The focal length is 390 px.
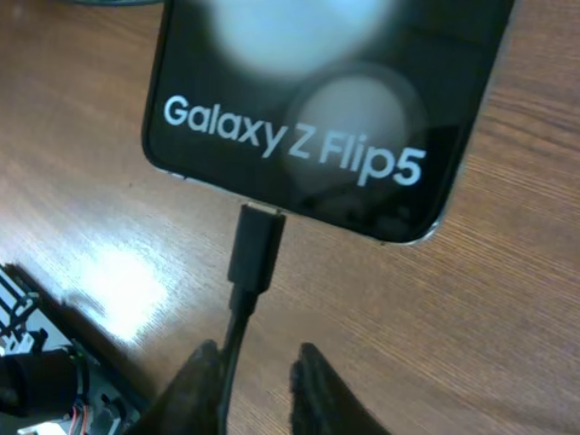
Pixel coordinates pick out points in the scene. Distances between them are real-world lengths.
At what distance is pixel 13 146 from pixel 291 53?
59.2cm

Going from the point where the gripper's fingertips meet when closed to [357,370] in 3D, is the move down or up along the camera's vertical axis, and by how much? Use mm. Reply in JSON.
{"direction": "down", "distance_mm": 79}

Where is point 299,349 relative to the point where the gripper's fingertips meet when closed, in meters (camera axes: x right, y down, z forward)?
(0.014, 0.071, 0.219)

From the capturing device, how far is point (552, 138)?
0.278 metres

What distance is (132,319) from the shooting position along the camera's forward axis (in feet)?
1.258

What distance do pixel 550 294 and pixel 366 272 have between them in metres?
0.116

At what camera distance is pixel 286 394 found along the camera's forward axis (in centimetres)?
31.0

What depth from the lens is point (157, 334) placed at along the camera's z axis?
0.368 m

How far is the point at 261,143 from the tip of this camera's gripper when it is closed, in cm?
5.2

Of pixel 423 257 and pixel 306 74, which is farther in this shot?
pixel 423 257

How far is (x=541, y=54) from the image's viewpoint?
11.46 inches

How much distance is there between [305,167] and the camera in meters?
0.082

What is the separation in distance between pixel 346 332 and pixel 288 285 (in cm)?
6.0

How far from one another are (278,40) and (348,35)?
0.048 ft

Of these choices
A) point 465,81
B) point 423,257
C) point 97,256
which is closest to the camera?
point 465,81

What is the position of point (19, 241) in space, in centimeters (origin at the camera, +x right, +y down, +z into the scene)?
(-34.7, 3.0, 47.7)

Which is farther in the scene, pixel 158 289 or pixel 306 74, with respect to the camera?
pixel 158 289

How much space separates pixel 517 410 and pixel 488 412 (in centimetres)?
1.7

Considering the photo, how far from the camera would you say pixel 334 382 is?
0.072 metres

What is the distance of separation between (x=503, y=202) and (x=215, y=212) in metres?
0.236

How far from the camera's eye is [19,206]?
491 millimetres

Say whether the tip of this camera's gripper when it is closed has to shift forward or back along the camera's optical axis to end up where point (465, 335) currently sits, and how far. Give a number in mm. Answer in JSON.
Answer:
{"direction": "forward", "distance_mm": 179}

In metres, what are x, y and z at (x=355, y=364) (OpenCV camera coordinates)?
(0.048, 0.109, 0.296)

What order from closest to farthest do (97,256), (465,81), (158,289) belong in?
1. (465,81)
2. (158,289)
3. (97,256)

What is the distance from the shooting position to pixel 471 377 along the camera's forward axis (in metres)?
0.267

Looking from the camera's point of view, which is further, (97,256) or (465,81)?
(97,256)

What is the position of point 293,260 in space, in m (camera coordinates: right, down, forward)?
(0.002, 0.036, 0.331)
